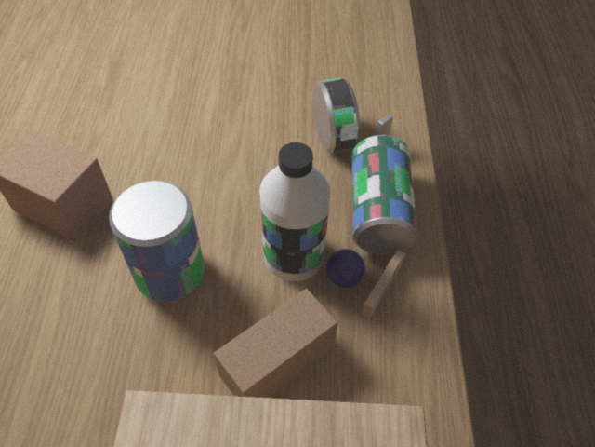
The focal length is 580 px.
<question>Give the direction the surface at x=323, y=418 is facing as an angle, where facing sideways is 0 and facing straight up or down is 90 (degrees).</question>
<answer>90°</answer>
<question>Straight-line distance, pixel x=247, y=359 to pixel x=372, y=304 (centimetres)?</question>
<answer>14.1 centimetres</answer>
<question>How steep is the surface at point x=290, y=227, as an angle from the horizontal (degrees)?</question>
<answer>90°</answer>
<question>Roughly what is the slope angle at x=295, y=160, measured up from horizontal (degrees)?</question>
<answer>0°</answer>
